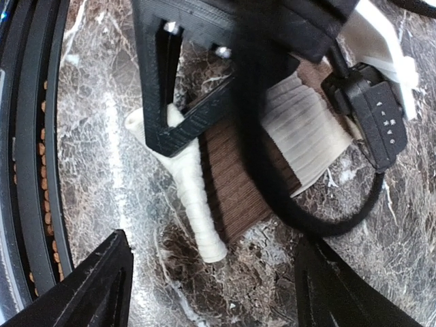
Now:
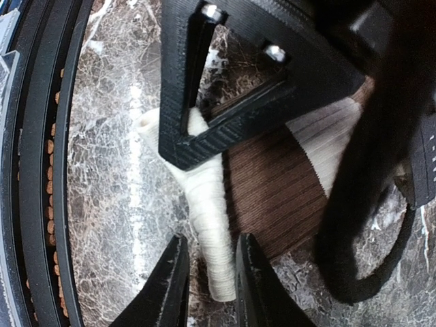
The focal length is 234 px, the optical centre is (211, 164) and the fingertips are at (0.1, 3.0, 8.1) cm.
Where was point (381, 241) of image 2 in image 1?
[341, 197]
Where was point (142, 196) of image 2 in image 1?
[123, 177]
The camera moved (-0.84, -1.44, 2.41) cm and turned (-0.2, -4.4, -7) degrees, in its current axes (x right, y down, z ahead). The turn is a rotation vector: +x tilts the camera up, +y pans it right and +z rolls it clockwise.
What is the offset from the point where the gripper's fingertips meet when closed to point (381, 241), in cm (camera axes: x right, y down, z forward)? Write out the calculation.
Match in image 1: (341, 197)
Lens distortion: too large to triangulate
Estimated depth ~ 11.3 cm
Right of the camera ~ 10.6 cm
Down from the camera ~ 4.8 cm
From the fingertips = (right, down, depth) - fingertips = (10.6, 4.8, 11.3) - (0.1, 3.0, 8.1) = (10.5, 1.8, 3.2) cm
Between the fingers? no
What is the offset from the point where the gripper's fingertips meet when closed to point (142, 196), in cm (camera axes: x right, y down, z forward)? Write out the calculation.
Match in image 1: (123, 177)
Lens distortion: small
With the camera's turn undone = (123, 177) rotated by (0.2, 4.4, 7) degrees = (142, 166)
Parallax in y = 166 - 196 = -30 px
Pixels from centre = 166 - 164 = 2 px
Depth = (focal length * move down - pixels from centre * move ahead) / parallax = (234 * (-1.44) - 2 * 2.41) / (-30) = (-336.96 - 4.82) / (-30) = -341.78 / (-30) = 11.4 cm
Right of the camera = (x - centre x) * depth / focal length = (142 - 211) * 11.4 / 234 = -3.4 cm
Down from the camera = (y - centre y) * depth / focal length = (196 - 164) * 11.4 / 234 = 1.6 cm
From the fingertips = (right, down, depth) - fingertips = (-3.4, 1.6, 11.4) - (0.1, 3.0, 8.1) = (-3.5, -1.4, 3.3) cm
Between the fingers? no
